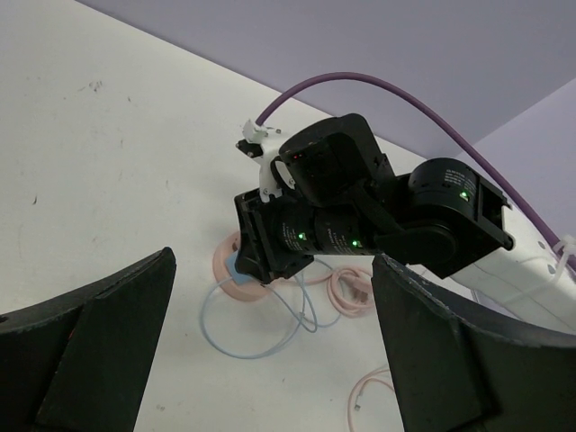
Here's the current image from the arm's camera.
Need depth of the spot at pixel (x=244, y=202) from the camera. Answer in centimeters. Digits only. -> 35.6
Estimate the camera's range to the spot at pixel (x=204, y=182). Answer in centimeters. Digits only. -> 56.5
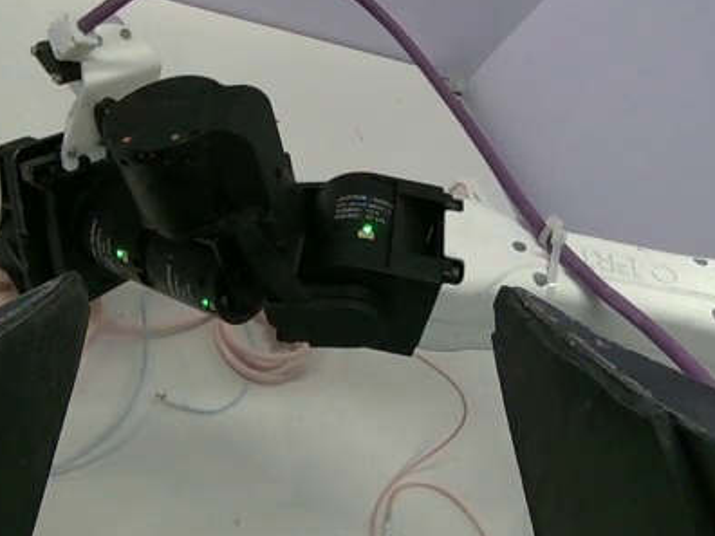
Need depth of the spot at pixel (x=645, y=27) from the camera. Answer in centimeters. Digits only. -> 93.8
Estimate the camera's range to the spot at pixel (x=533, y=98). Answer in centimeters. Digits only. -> 107.3
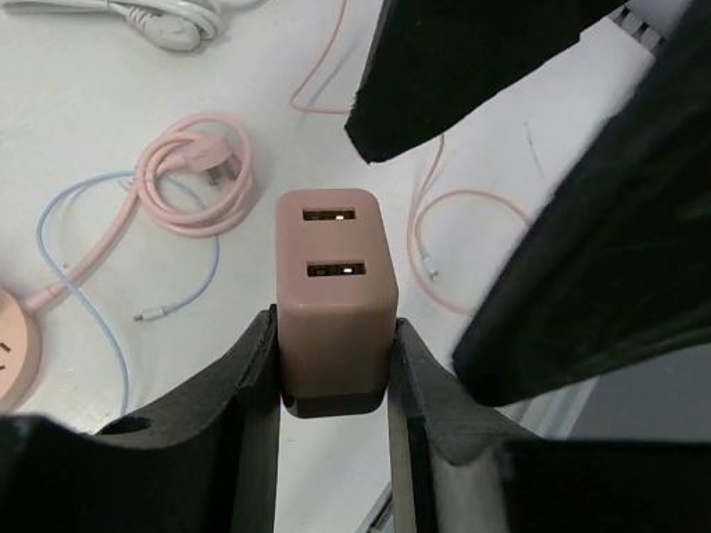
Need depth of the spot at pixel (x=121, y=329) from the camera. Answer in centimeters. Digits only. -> 38.7
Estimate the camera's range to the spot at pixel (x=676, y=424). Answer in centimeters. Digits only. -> 47.0
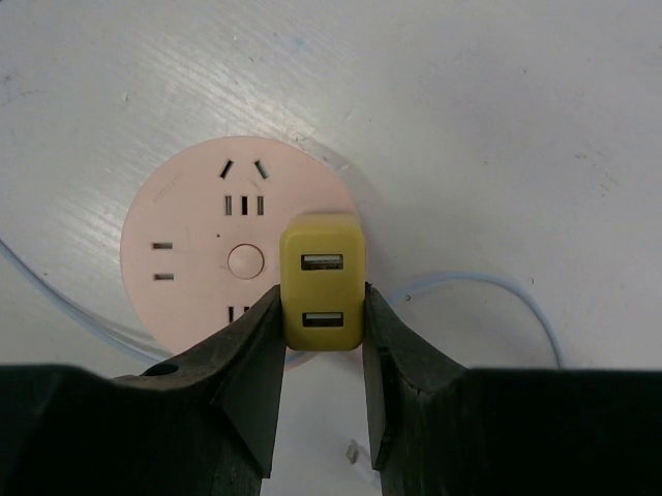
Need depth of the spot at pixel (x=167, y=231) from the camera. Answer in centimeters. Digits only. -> 15.4
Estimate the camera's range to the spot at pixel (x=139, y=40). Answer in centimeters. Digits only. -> 16.9
